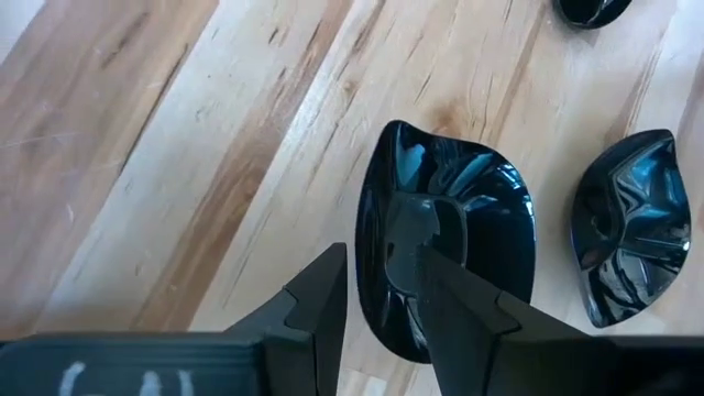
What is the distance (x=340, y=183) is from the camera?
15.2 centimetres

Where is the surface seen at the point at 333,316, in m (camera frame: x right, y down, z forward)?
(-0.004, 0.023, 0.073)

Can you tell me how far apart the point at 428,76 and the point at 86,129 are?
13.9 centimetres

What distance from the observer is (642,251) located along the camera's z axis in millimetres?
186

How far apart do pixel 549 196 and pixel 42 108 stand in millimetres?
227

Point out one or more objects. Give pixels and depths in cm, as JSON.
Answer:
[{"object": "glossy black rounded mini plate", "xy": [473, 220], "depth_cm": 14.8}]

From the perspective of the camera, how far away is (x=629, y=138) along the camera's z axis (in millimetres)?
188

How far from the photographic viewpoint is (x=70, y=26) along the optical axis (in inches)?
4.61

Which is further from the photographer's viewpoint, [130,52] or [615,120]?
[615,120]

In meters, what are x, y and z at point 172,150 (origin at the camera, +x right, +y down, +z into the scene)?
(-0.066, -0.018, 0.129)

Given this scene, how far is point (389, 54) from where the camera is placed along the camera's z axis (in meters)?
0.160

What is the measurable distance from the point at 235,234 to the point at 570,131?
0.619 ft

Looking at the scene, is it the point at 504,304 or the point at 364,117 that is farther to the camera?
the point at 364,117

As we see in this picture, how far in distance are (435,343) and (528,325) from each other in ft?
0.102

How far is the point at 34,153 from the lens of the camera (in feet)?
0.374

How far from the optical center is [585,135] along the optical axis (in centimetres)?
20.6

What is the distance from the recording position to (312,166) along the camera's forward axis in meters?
0.147

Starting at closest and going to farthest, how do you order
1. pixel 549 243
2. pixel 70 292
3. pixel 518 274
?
1. pixel 70 292
2. pixel 518 274
3. pixel 549 243
